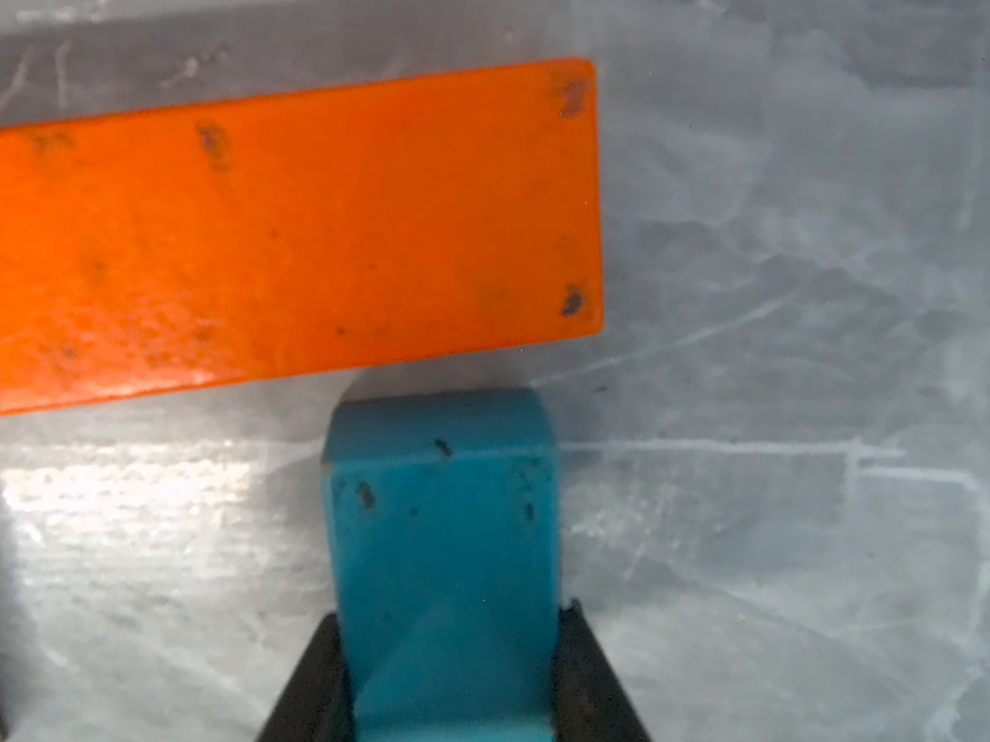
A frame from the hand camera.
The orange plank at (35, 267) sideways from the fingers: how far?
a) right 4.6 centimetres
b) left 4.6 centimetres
b
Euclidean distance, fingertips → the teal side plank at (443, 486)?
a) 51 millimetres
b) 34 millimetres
b
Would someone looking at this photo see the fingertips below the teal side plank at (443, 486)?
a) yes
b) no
a
